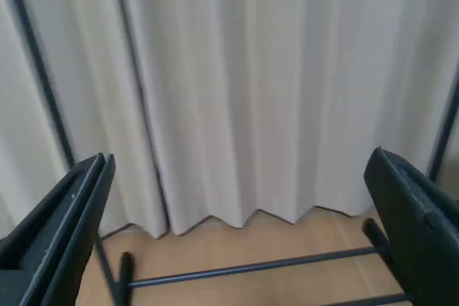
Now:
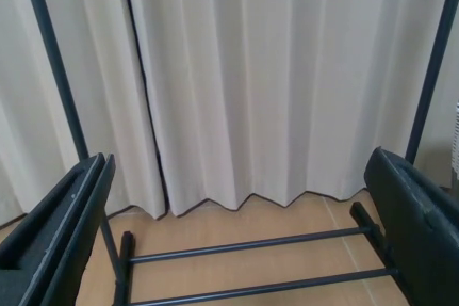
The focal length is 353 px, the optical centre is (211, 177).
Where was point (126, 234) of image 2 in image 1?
[124, 254]
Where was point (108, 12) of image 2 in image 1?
[102, 21]
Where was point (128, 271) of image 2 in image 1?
[127, 297]
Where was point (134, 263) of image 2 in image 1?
[133, 288]
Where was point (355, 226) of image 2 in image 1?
[368, 245]
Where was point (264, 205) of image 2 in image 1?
[271, 222]
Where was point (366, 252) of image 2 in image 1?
[382, 274]
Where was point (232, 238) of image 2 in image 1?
[238, 258]
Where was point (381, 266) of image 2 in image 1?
[399, 290]
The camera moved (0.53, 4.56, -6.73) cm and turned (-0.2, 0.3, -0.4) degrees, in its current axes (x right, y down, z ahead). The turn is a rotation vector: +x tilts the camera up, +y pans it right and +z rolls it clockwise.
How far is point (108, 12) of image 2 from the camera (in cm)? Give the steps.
Same point in image 1: (102, 21)
Lens distortion: small
Corrected for the turn = (102, 21) rotated by (0.2, -0.3, 0.4) degrees = (101, 19)
Disparity in x = 101 - 108 = -7 px, too small to triangulate
Depth by eye ≈ 84.6 cm
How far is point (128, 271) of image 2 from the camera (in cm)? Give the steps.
Same point in image 1: (127, 297)
Lens distortion: small
Corrected for the turn = (127, 297) rotated by (0.2, -0.3, 0.4) degrees = (124, 295)
Disparity in y = 295 - 271 = 24 px
Pixels from centre = 295 - 177 = 118 px
Depth = (focal length * move down - pixels from centre * move ahead) / disparity = (353 * 4.56 - 118 * (-6.73)) / 24 = (1609.68 - (-794.14)) / 24 = 2403.82 / 24 = 100.2 cm
